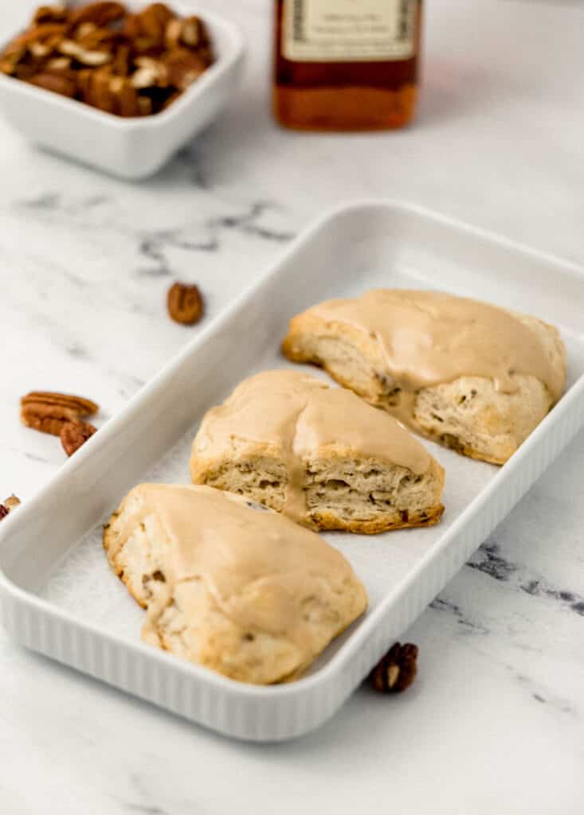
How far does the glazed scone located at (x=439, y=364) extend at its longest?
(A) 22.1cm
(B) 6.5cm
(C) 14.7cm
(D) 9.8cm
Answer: (D) 9.8cm
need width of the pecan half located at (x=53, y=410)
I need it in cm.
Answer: 1.5cm
